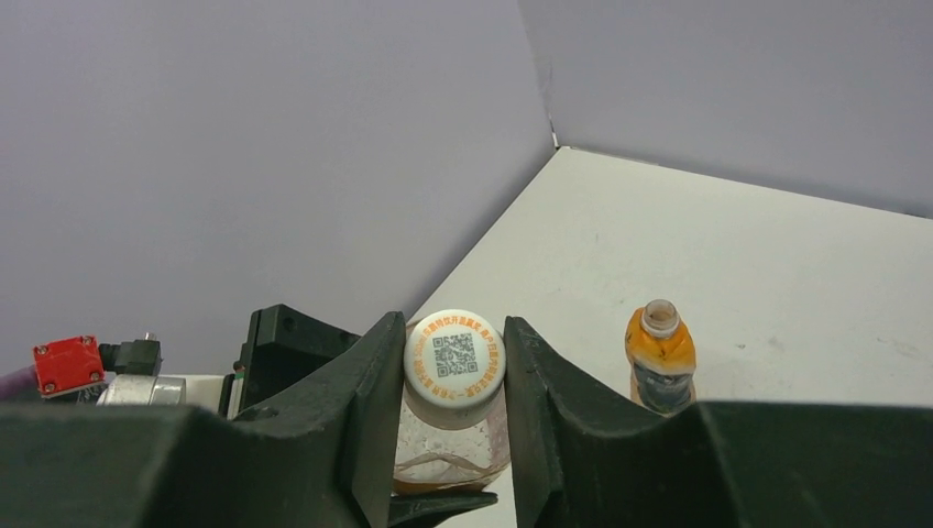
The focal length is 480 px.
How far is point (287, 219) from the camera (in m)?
0.595
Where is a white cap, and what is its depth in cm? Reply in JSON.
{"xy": [454, 347], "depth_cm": 13.9}
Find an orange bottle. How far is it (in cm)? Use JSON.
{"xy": [659, 341], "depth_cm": 42.4}
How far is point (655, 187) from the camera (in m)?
0.806
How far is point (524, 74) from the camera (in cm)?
83.1
